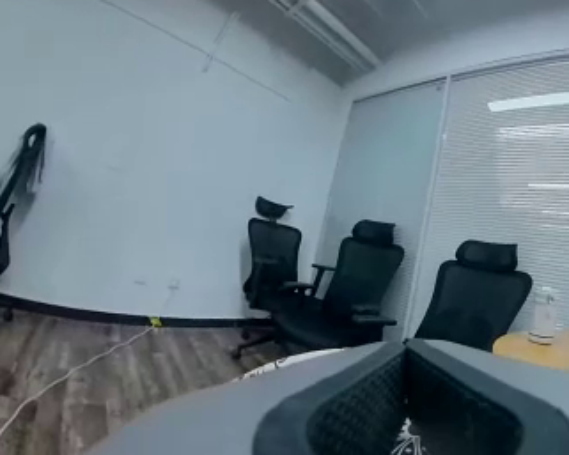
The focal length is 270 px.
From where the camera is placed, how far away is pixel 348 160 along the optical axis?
2315 millimetres

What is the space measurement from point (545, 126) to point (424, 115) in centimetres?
88.5

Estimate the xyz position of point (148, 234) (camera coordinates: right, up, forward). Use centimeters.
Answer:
(-99.1, -5.9, 202.8)

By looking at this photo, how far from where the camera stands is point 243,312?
96.41 inches

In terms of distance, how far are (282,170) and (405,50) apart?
5.174 feet

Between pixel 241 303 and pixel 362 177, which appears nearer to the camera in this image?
pixel 362 177

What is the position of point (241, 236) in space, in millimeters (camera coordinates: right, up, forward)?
(-355, -75, 2368)

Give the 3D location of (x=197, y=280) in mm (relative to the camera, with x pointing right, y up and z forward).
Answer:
(-693, -415, 2241)

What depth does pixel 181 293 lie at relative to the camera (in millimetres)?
2190

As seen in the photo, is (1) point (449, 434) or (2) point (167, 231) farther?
(2) point (167, 231)

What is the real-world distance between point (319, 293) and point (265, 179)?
1.087m

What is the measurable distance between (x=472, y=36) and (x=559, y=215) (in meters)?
1.544

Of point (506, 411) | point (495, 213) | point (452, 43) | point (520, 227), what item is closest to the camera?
point (506, 411)

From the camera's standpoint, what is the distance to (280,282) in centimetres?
220.2

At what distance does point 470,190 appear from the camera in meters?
1.289

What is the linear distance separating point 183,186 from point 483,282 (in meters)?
2.079

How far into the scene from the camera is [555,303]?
1.647ft

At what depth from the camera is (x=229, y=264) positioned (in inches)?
92.38

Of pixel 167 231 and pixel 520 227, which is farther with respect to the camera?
pixel 167 231

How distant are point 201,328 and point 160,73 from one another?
1.945m

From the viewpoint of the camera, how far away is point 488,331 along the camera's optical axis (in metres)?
0.895

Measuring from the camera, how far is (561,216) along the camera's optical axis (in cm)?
82.7

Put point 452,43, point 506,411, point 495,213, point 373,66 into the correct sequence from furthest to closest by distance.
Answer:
point 373,66 → point 452,43 → point 495,213 → point 506,411
